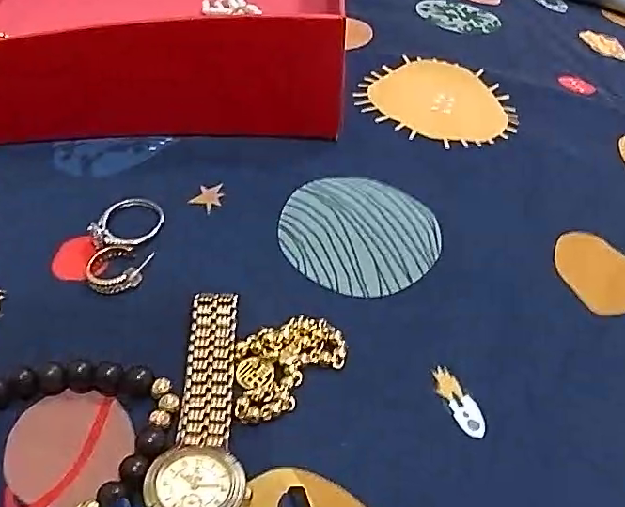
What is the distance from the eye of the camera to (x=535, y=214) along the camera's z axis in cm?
19.5

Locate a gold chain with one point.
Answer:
(290, 361)

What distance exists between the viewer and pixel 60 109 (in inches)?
8.03

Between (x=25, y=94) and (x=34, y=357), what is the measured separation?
11.0cm

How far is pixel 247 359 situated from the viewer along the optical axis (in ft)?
0.487

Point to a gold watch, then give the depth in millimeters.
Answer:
[196,478], 119 millimeters

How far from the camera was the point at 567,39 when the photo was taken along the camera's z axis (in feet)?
1.051

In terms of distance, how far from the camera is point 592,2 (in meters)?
0.382

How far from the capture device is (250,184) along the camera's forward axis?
19.5 centimetres

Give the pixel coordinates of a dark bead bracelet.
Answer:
(13,450)

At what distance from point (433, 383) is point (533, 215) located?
8.2 cm

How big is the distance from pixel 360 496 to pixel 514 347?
62 mm

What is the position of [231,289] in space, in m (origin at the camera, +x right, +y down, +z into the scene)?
(-0.023, 0.010, 0.165)

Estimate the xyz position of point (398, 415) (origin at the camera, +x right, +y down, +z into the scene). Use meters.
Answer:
(0.022, 0.039, 0.139)

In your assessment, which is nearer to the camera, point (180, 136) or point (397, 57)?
point (180, 136)

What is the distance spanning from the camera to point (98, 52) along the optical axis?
0.614 feet

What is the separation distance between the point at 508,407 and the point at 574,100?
184 millimetres

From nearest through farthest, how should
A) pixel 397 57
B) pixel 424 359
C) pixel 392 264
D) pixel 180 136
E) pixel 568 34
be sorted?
pixel 424 359, pixel 392 264, pixel 180 136, pixel 397 57, pixel 568 34

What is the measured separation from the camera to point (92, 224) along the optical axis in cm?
17.8

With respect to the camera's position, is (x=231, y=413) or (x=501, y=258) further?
(x=501, y=258)

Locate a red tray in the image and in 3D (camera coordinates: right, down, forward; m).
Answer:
(107, 79), at (-0.070, -0.065, 0.195)
